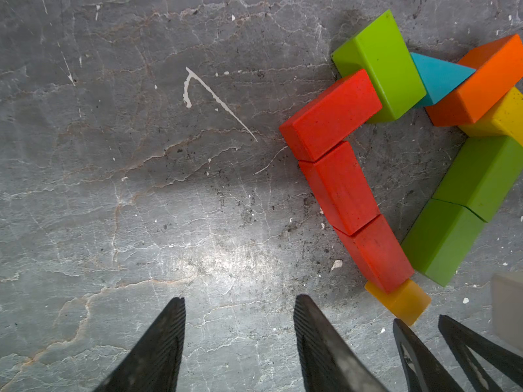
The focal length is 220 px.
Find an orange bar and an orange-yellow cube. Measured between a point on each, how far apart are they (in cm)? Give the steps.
Orange bar: pixel (483, 81), depth: about 15.8 cm
Orange-yellow cube: pixel (402, 300), depth: about 17.7 cm
Gap in the image plane: about 16.3 cm
Depth gap = 17.7 - 15.8 = 1.9 cm
Distance = sqrt(gap in the image plane^2 + depth gap^2) = sqrt(16.3^2 + 1.9^2) = 16.4 cm
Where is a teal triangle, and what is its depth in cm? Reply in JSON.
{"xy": [436, 77], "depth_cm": 15.2}
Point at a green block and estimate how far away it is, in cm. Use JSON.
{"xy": [381, 64], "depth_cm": 14.4}
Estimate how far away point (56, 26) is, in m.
0.139
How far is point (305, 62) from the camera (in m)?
0.166
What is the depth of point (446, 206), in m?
0.186
